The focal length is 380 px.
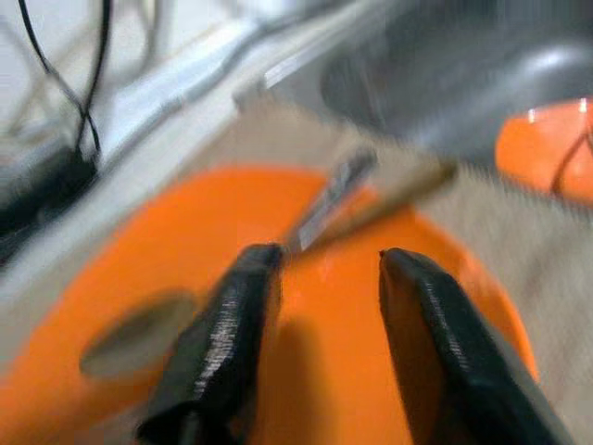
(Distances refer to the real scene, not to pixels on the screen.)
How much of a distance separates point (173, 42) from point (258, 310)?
0.379m

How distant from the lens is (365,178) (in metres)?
0.207

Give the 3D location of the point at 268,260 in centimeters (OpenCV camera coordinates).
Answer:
(-0.7, 0.8, 8.6)

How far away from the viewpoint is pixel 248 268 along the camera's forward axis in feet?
0.263

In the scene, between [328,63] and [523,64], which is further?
[523,64]

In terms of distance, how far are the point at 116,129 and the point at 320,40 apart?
221 millimetres

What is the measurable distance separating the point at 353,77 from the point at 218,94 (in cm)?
13.4

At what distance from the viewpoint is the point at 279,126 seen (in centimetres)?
27.7

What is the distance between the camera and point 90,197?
32.7cm

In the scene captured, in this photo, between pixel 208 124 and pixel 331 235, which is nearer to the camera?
pixel 331 235

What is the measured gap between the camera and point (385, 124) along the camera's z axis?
1.378 ft

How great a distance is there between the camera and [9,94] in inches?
12.10

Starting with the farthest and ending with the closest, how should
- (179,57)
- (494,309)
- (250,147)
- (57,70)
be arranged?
1. (179,57)
2. (57,70)
3. (250,147)
4. (494,309)

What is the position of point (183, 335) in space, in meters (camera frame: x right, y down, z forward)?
(-0.021, 0.020, 0.068)

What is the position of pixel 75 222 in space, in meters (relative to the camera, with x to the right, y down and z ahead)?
(-0.186, -0.002, 0.310)

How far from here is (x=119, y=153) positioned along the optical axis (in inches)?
13.96

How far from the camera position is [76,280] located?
0.235 m

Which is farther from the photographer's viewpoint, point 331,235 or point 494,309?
point 331,235

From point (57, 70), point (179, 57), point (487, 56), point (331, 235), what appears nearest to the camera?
point (331, 235)

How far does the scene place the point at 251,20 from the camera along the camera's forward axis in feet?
1.316

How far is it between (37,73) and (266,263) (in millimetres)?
338

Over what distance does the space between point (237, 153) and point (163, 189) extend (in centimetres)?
6.8

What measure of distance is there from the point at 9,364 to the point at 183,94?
0.277 m
